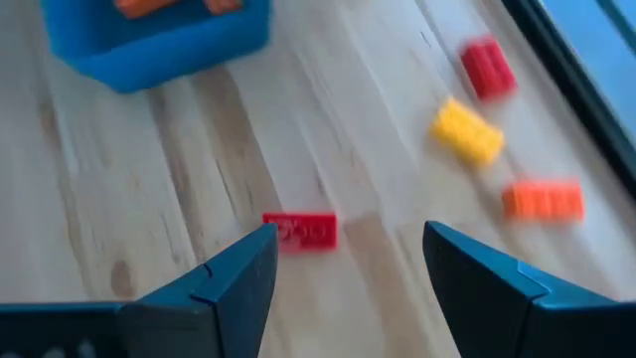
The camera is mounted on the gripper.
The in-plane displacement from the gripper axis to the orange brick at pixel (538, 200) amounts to 18.3 centimetres right and 6.4 centimetres down.
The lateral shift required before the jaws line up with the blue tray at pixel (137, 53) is 17.1 centimetres left.
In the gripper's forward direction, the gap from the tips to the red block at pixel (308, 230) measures 15.1 centimetres.
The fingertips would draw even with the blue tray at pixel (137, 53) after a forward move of 19.8 centimetres.
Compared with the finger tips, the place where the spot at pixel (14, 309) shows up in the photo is lower.
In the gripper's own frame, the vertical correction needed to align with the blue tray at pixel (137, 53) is 6.1 centimetres up.
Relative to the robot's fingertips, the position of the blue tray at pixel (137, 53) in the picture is higher.
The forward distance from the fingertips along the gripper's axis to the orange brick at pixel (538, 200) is 17.2 centimetres.
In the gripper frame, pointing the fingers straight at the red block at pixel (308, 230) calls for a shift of 2.5 centimetres left and 8.3 centimetres down.
